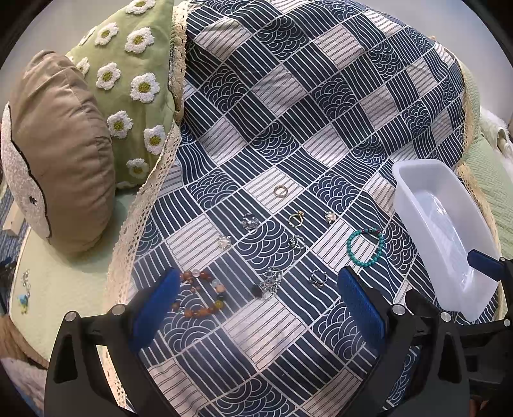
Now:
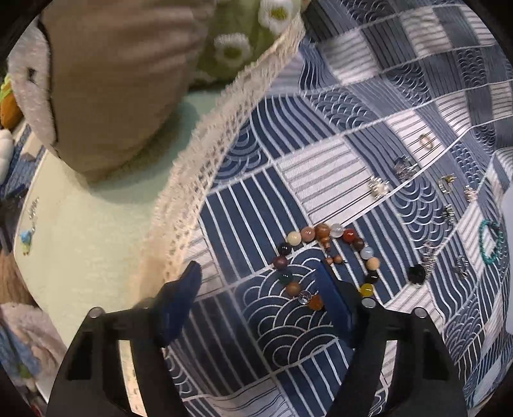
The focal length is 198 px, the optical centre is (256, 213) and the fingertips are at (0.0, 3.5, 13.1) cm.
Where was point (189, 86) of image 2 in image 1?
[120, 190]
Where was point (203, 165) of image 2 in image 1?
[128, 247]
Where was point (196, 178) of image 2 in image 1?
[126, 255]
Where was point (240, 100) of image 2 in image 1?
[142, 207]
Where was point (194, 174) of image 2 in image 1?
[125, 253]
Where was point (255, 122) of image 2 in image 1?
[154, 215]
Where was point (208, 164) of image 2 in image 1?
[131, 246]
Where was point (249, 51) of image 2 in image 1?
[146, 166]
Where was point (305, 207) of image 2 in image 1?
[179, 263]
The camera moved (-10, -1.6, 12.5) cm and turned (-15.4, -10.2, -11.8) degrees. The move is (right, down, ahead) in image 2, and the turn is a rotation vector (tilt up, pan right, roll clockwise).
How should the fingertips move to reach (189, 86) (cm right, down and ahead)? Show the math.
Same point in image 1: (120, 190)
Lens distortion: too large to triangulate
Estimated depth ≈ 21.6 cm
Right of the camera ≈ -9.0 cm
Down from the camera ≈ -17.2 cm
Offset = (right, down, depth) − fingertips = (-9.0, -17.2, 21.6) − (0.0, 3.5, 13.1) = (-9.0, -20.7, 8.5) cm
Would closing now pinch that exact spot? no
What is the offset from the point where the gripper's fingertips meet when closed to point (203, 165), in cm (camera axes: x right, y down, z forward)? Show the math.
Same point in image 1: (128, 247)
Lens distortion: too large to triangulate
Estimated depth ≈ 15.0 cm
Right of the camera ≈ -4.2 cm
Down from the camera ≈ -3.8 cm
Offset = (right, down, depth) − fingertips = (-4.2, -3.8, 15.0) − (0.0, 3.5, 13.1) = (-4.2, -7.3, 1.9) cm
Would closing now pinch that exact spot? no
